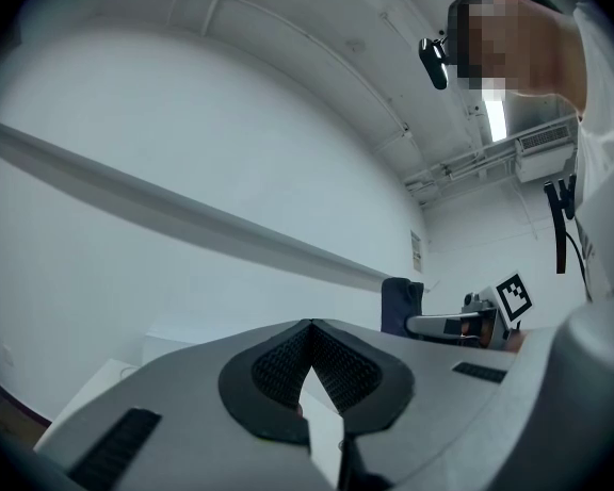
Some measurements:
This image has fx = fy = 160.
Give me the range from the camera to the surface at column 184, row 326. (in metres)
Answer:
The camera is 0.616 m from the surface at column 184, row 326.
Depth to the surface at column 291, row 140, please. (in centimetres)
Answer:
The surface at column 291, row 140 sits about 103.2 cm away.
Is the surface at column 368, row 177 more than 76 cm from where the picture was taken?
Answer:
yes
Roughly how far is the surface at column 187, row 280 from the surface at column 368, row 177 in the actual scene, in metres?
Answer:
That's roughly 1.809 m.
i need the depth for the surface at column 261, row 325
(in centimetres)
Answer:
Depth: 83.9 cm.
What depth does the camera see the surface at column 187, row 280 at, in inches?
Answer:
Its depth is about 26.6 in.
